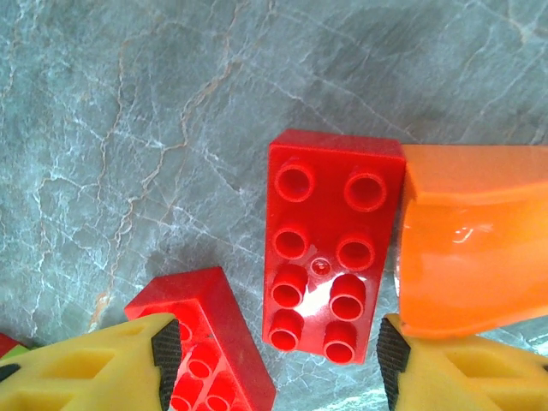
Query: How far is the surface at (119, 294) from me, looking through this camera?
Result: 141 millimetres
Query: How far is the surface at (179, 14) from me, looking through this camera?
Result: 92 millimetres
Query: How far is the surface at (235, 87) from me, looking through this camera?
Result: 95 millimetres
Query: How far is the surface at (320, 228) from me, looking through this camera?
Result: 86 millimetres
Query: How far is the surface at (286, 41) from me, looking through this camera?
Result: 87 millimetres
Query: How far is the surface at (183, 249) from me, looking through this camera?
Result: 122 millimetres
